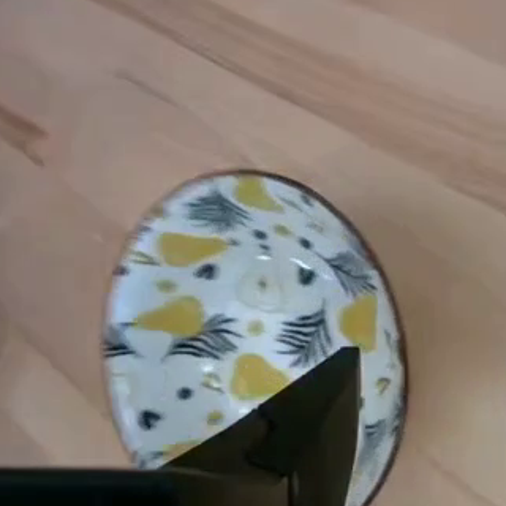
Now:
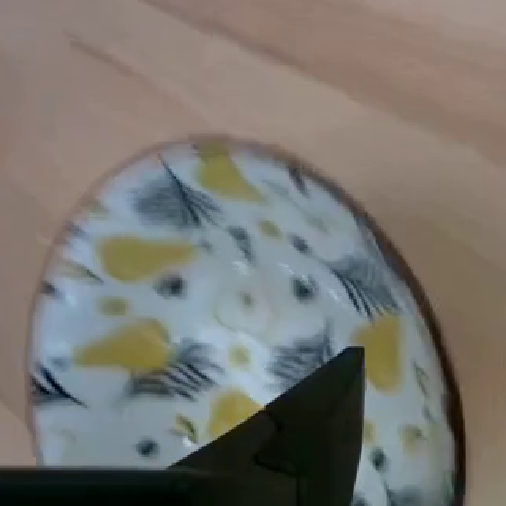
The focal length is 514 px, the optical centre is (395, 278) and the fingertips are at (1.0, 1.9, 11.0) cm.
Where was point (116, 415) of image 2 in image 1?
[162, 368]
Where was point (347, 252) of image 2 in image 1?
[339, 250]
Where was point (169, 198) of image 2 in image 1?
[213, 208]
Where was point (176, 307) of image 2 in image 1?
[210, 288]
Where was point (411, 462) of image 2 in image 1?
[380, 402]
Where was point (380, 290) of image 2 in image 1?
[362, 278]
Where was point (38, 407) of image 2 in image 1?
[107, 359]
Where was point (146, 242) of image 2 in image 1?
[193, 239]
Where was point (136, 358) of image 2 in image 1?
[179, 326]
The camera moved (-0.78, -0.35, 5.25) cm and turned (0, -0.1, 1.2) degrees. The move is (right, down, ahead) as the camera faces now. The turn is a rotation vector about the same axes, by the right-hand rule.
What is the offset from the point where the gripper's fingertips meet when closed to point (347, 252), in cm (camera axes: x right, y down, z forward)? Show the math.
Same point in image 1: (339, 250)
Lens distortion: small
With the camera's turn undone = (339, 250) rotated by (0, 0.1, -1.2) degrees = (339, 251)
Disparity in x = 339 - 347 = -8 px, too small to triangulate
Depth by eye ≈ 13.5 cm
Right of the camera = (x - centre x) · depth / focal length = (347 - 395) · 13.5 / 514 = -1.3 cm
Down from the camera = (y - centre y) · depth / focal length = (252 - 278) · 13.5 / 514 = -0.7 cm
From the fingertips = (right, down, depth) - fingertips = (-1.3, -0.7, 13.5) - (1.0, 1.9, 11.0) = (-2.3, -2.6, 2.5) cm
Between the fingers? no
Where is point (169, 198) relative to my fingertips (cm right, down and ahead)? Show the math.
Same point in image 1: (213, 208)
Lens distortion: small
With the camera's turn undone = (213, 208) rotated by (0, 0.1, -1.2) degrees = (213, 212)
Disparity in x = 213 - 169 = 44 px
Pixels from centre = 213 - 395 = -182 px
Depth = (focal length · move right - pixels from centre · move ahead) / disparity = (514 · (-0.78) - (-182) · 5.25) / 44 = (-400.92 - (-955.5)) / 44 = 554.58 / 44 = 12.6 cm
Right of the camera = (x - centre x) · depth / focal length = (169 - 395) · 12.6 / 514 = -5.5 cm
Down from the camera = (y - centre y) · depth / focal length = (198 - 278) · 12.6 / 514 = -2.0 cm
From the fingertips = (right, down, depth) - fingertips = (-5.5, -2.0, 12.6) - (1.0, 1.9, 11.0) = (-6.5, -3.9, 1.6) cm
Between the fingers? no
